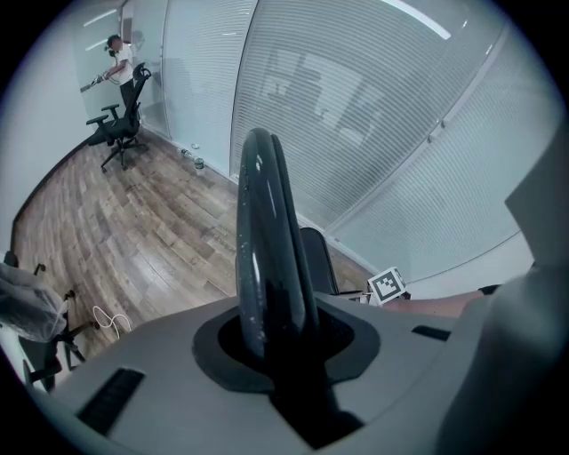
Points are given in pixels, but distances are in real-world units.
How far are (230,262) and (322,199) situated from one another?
844 mm

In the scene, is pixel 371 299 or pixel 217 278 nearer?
pixel 371 299

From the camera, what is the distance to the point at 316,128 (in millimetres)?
672

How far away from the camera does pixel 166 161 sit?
1.187m

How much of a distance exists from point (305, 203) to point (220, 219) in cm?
73.1

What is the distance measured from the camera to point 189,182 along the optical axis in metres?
1.153

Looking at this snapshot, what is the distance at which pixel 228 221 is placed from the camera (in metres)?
1.082

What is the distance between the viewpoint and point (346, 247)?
123.5 centimetres

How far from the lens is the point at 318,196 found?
1.022 metres

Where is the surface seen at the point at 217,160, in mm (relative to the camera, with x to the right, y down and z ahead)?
(-688, -686, 1205)

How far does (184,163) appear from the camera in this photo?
1242mm

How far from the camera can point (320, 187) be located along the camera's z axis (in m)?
0.959

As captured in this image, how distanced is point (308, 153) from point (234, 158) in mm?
706

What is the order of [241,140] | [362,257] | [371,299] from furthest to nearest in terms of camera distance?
[362,257], [241,140], [371,299]

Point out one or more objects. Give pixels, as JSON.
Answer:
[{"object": "person", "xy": [120, 58]}]

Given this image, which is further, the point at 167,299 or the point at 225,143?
the point at 225,143

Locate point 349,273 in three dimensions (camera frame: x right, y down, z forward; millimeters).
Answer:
(621, 439, 1190)

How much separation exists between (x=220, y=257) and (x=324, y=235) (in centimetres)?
92.2
